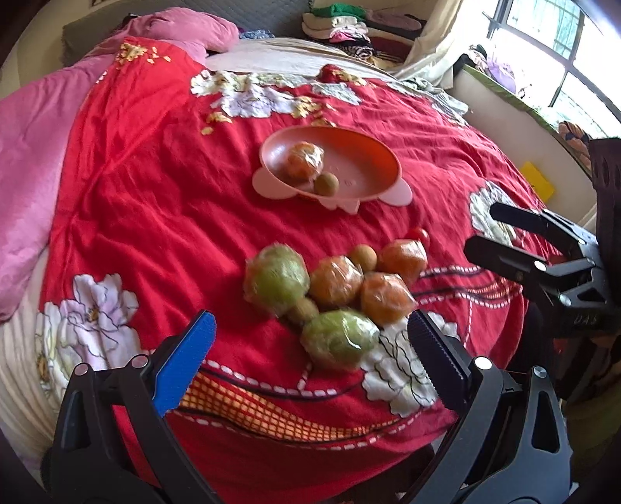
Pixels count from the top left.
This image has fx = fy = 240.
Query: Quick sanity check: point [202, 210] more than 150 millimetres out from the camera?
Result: Yes
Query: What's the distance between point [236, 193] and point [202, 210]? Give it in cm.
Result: approx 3.6 centimetres
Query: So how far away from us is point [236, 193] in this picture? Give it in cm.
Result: Looks like 21.5 centimetres.
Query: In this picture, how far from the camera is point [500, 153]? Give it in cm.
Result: Point [500, 153] sits about 43.2 centimetres away.
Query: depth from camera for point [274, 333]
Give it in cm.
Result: Depth: 15.5 centimetres.
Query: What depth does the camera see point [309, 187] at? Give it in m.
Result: Close to 0.237 metres.
